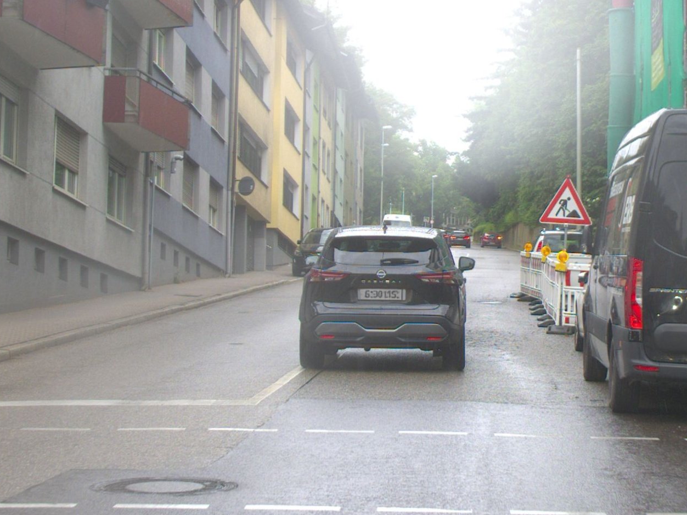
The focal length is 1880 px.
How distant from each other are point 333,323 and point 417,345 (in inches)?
35.9

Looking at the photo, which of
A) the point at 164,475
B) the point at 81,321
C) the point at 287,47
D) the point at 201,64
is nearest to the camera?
the point at 164,475

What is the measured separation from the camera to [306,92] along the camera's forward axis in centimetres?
7439

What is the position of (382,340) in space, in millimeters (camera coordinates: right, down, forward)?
(410, 864, 19606)

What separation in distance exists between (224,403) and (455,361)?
448 cm

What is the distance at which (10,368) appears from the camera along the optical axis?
21569 millimetres

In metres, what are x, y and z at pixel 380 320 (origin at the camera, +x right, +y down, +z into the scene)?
(0.39, 0.65, 19.68)

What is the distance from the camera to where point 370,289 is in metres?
19.7

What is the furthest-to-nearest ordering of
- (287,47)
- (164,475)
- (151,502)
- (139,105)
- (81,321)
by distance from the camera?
(287,47), (139,105), (81,321), (164,475), (151,502)

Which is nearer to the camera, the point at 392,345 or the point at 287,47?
the point at 392,345

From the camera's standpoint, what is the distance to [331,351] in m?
19.8

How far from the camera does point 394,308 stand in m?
19.8

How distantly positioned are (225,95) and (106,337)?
2672 centimetres

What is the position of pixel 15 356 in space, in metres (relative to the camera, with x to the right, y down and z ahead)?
(-3.94, 1.18, 22.66)

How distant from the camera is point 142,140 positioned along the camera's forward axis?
40350 mm

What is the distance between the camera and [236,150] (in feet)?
183

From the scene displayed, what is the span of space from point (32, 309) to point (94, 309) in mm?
2325

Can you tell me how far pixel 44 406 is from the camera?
16102 millimetres

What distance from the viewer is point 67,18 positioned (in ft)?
96.0

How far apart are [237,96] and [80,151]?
73.5ft

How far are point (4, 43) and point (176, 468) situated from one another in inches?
719

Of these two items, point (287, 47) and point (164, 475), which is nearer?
point (164, 475)

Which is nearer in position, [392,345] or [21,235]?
[392,345]
